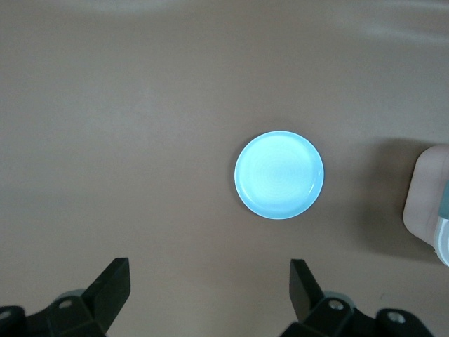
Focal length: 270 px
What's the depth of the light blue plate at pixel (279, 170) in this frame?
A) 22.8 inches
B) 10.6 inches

A) 22.8 inches

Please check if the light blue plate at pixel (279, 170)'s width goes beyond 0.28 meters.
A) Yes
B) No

B) No

